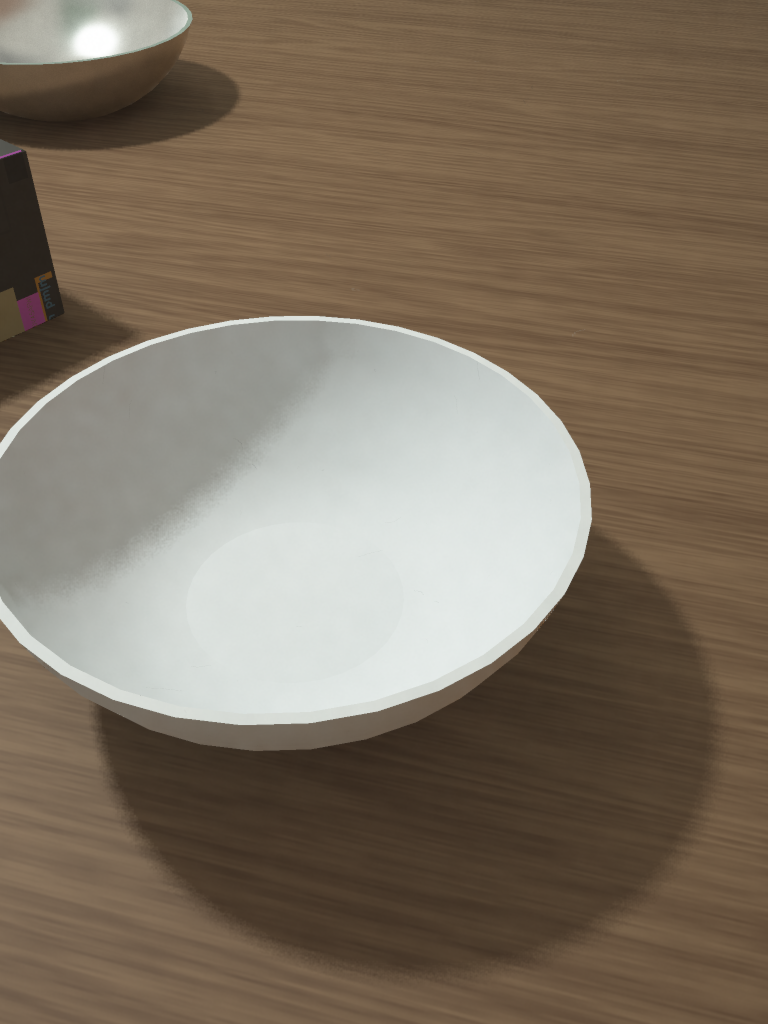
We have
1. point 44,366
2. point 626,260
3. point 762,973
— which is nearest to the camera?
point 762,973

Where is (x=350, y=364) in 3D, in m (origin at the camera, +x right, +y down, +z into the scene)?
(-0.012, -0.053, 0.339)

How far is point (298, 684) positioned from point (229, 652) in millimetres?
25

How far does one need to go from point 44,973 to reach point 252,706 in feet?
0.275

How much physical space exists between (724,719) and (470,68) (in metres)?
0.590

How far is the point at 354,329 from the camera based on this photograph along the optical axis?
333 millimetres

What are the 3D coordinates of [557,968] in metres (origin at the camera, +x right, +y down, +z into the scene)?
(0.041, 0.109, 0.225)

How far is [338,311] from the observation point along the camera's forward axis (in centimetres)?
44.8

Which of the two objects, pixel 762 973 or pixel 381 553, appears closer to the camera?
pixel 762 973

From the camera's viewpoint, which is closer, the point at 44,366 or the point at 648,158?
the point at 44,366

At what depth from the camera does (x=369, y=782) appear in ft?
0.857

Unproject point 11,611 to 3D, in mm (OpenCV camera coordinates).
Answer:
(-93, 25, 235)

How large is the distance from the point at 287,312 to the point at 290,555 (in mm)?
167

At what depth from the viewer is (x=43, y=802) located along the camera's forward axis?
0.837 feet

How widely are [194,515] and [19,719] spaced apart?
0.293ft

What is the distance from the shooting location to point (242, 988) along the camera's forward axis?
220 millimetres

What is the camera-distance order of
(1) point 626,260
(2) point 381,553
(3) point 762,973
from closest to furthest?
(3) point 762,973
(2) point 381,553
(1) point 626,260

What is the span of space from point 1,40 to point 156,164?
203mm

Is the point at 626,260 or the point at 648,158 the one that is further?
the point at 648,158

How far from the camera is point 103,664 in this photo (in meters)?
0.263

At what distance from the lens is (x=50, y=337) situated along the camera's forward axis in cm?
42.6

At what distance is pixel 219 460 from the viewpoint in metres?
0.337

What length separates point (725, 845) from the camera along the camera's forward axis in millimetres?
249
